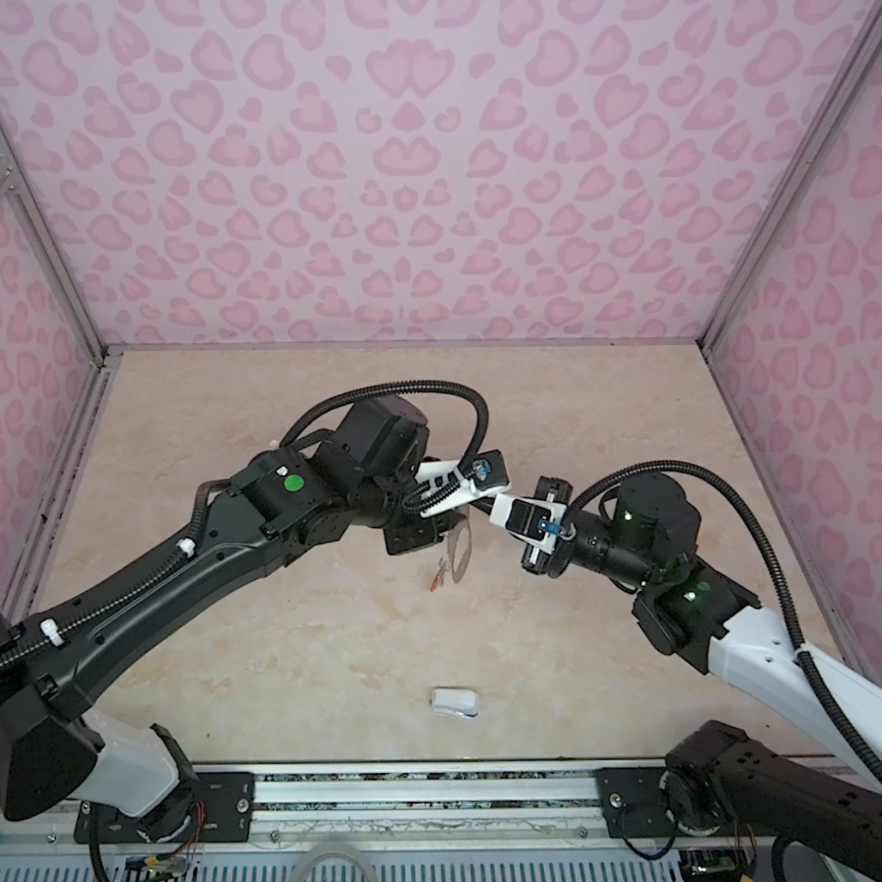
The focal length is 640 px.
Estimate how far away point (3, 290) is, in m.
0.982
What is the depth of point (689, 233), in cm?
107.9
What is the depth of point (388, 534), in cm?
65.0
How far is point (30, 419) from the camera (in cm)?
106.1
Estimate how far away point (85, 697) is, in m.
0.424
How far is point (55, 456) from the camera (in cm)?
112.9
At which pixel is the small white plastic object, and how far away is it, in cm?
(449, 700), 81.0 cm
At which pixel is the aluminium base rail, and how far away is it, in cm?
(633, 799), 74.8 cm
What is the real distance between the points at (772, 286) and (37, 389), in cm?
125.5
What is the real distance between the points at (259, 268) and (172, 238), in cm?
15.0
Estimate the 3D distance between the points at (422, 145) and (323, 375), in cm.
43.7
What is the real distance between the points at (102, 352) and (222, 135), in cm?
51.3
